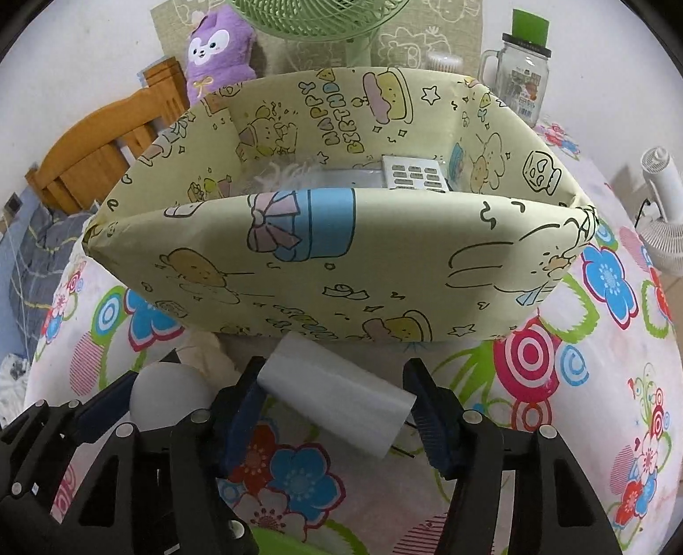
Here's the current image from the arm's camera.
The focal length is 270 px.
Which is farther from the spot the photo was taken from, pixel 224,235 or pixel 251,448?
Answer:
pixel 251,448
How far does the camera sit from pixel 486,409, in inches? Roughly is fine. Digits only.
Answer:
5
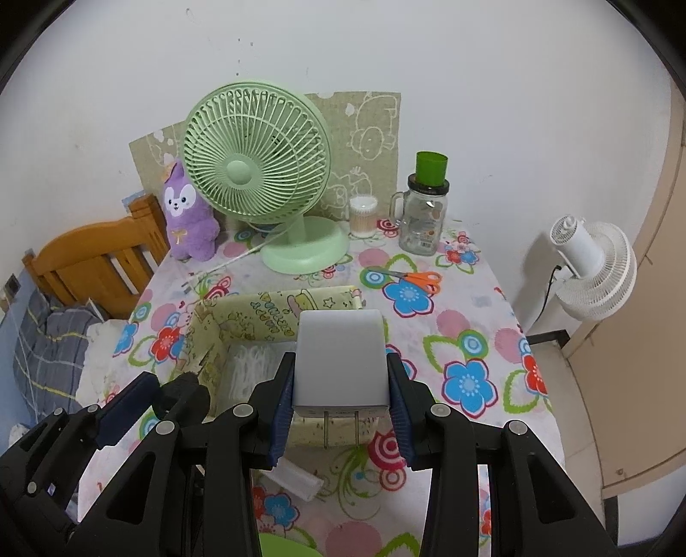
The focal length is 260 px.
Which is farther from the spot the photo was taken from, pixel 328,292 or pixel 262,428?
Answer:
pixel 328,292
How far does the camera sit from pixel 335,331, in inches? Roughly is fine. Digits only.
Answer:
4
